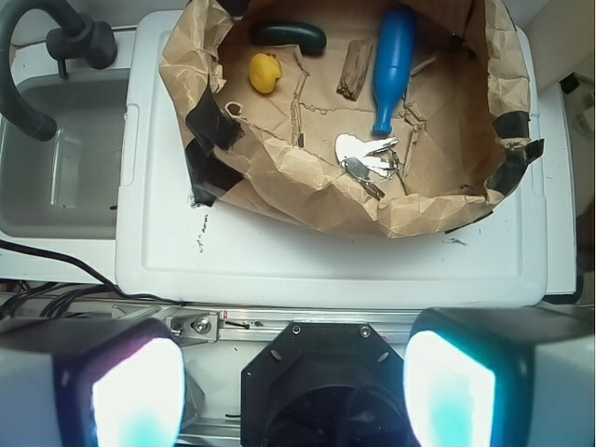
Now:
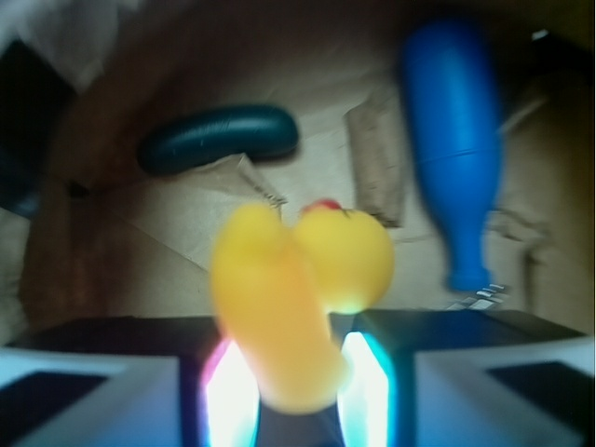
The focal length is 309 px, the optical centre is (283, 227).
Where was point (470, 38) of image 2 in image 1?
[411, 22]
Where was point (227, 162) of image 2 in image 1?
[289, 46]
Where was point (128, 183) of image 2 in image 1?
[237, 44]
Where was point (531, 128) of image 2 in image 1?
[435, 77]
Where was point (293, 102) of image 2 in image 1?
[327, 31]
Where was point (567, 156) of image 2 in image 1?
[449, 95]
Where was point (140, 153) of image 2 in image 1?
[251, 29]
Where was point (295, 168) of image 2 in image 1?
[319, 62]
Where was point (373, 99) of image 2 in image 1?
[364, 40]
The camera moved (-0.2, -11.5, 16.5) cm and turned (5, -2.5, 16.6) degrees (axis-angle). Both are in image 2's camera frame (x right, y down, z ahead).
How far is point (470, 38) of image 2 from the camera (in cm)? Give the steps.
Same point in image 1: (411, 22)
Lens distortion: too large to triangulate
Depth by eye ~ 11.6 cm
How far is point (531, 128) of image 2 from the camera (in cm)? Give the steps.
Same point in image 1: (435, 77)
Lens distortion: too large to triangulate
Depth by eye ~ 14.1 cm
